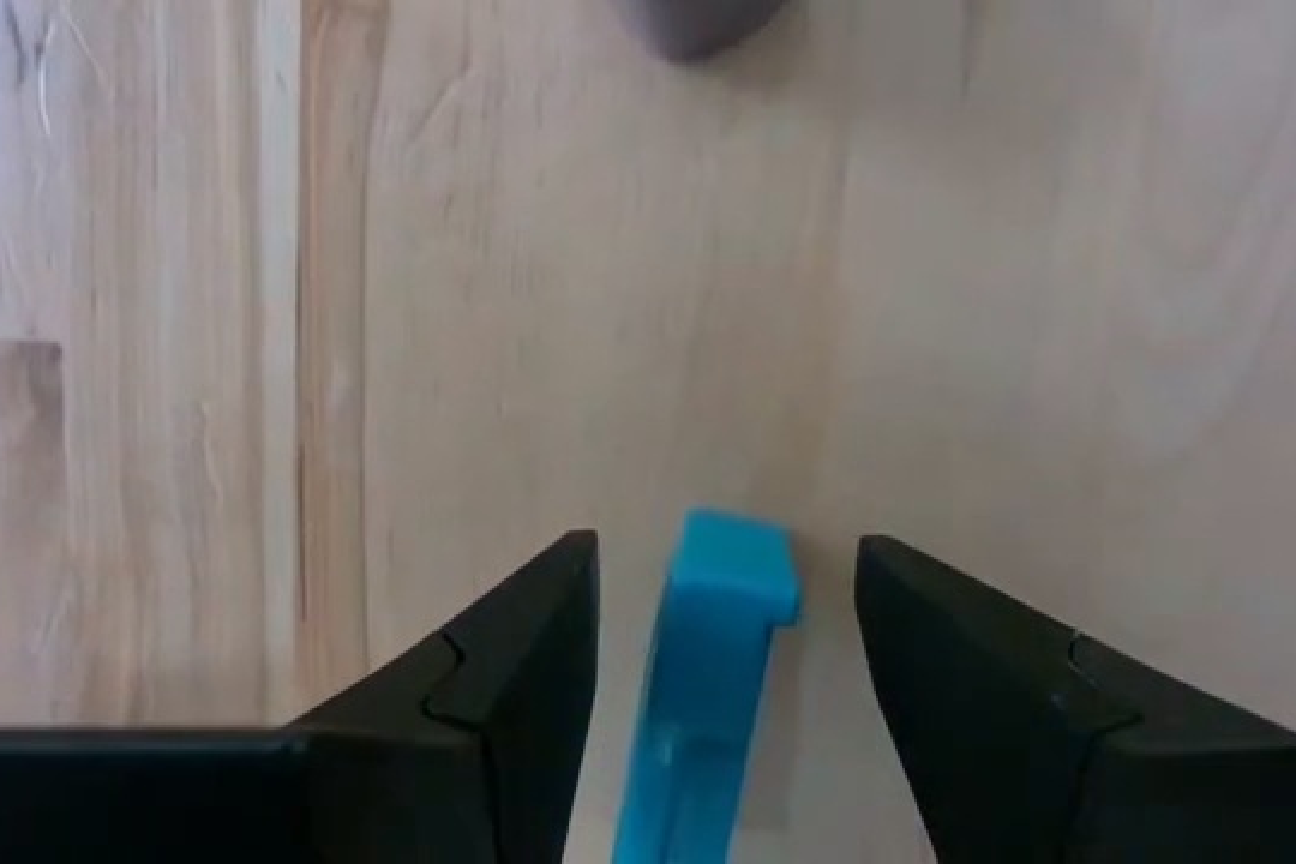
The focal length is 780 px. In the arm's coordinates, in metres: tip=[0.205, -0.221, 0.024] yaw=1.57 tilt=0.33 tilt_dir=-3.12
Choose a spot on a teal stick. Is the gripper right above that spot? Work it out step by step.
Teal stick: at (704, 697)
Spot straight below the gripper: (723, 574)
Error right in the picture: about -0.003 m
Error up in the picture: about -0.014 m
Picture right, in the arm's axes = (cos(yaw), sin(yaw)) = (cos(1.57), sin(1.57)) = (0.001, 1.000)
Picture up, in the arm's axes = (-sin(yaw), cos(yaw)) = (-1.000, 0.001)
Move = error right * picture right + error up * picture up = -0.003 * (0.001, 1.000) + (-0.014) * (-1.000, 0.001) = (0.014, -0.003) m
New position = tip + move = (0.205, -0.221) + (0.014, -0.003) = (0.219, -0.224) m
Length of the move = sqrt(0.014^2 + (-0.003)^2) = 0.014 m
Lined up (within 0.02 m)? 0.014 < 0.02, so yes
